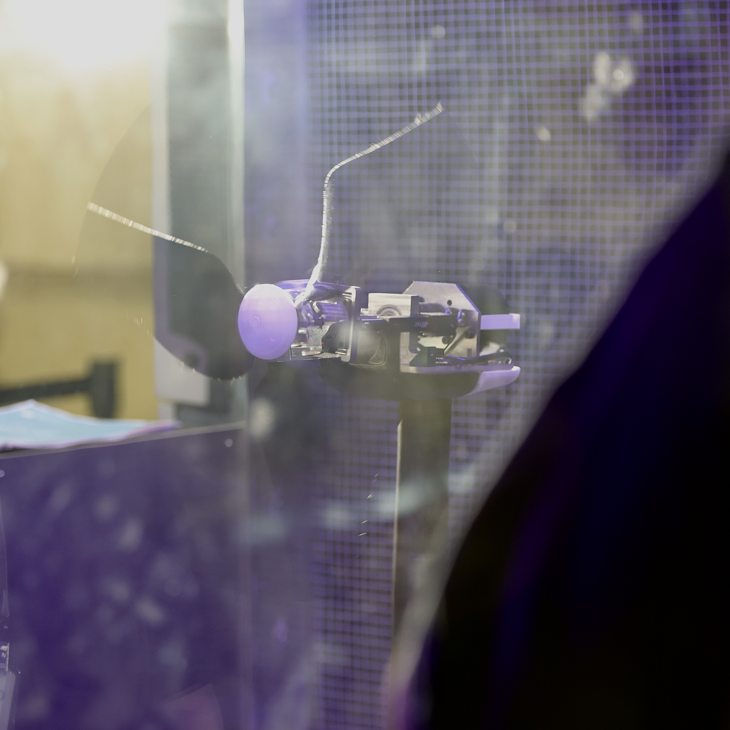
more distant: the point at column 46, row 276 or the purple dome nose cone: point at column 46, row 276
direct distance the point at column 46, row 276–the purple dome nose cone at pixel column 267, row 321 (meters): 0.224
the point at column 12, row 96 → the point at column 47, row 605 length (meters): 0.325
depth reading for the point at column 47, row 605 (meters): 0.516
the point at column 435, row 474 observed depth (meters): 0.485
